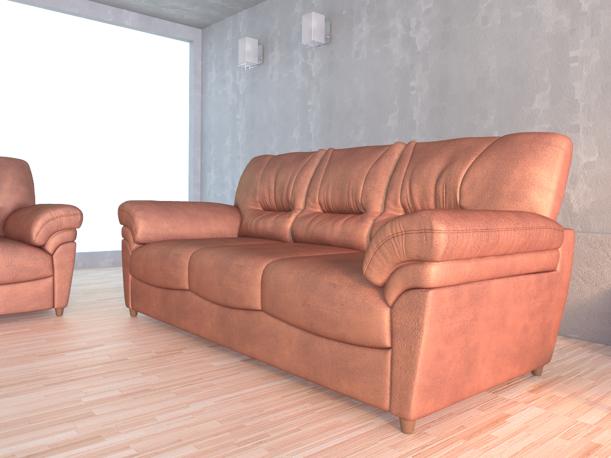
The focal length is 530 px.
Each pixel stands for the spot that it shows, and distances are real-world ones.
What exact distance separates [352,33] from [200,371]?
2.91 metres

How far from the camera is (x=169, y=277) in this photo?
8.32 feet

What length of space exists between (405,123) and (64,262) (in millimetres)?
2333

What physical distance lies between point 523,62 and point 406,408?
2306 millimetres

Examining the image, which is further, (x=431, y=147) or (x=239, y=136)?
(x=239, y=136)

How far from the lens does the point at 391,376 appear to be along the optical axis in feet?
5.07

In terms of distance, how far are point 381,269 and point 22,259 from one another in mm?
2096

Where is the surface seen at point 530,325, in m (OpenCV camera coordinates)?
(0.80, 0.34, 1.88)

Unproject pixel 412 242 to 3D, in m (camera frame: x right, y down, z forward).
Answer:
(0.30, 0.04, 1.46)

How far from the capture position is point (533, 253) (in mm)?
1792

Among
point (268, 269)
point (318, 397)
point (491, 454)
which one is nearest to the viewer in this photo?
point (491, 454)

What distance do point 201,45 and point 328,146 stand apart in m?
2.33

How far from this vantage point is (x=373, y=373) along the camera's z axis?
1592 mm

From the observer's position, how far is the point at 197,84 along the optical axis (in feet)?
18.5

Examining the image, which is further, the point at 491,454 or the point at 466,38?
the point at 466,38

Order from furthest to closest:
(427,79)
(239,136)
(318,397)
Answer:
(239,136)
(427,79)
(318,397)

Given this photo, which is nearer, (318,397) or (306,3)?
(318,397)

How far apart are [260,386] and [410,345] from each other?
666mm

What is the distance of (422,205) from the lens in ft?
7.57

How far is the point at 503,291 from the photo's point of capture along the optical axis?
170cm

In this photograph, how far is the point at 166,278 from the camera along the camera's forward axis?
8.38 feet

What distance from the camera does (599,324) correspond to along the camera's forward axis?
258 centimetres

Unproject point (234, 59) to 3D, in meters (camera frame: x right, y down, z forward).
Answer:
(-0.70, -1.66, 5.19)
